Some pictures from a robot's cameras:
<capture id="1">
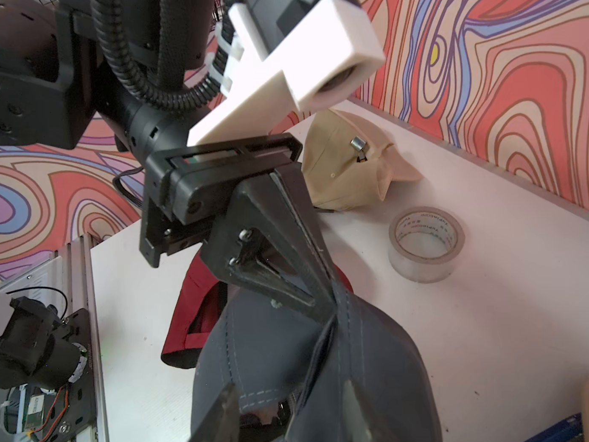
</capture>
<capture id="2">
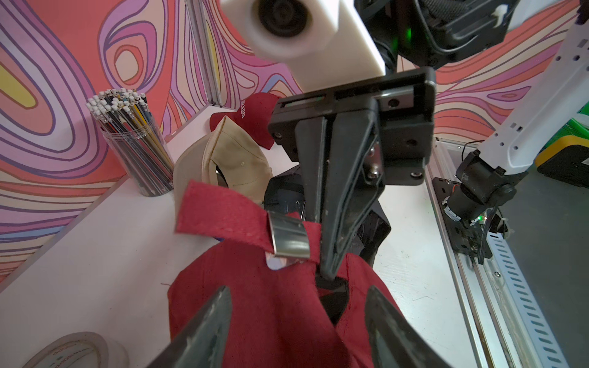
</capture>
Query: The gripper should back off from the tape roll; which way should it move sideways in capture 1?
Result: left
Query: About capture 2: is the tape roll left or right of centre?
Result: left
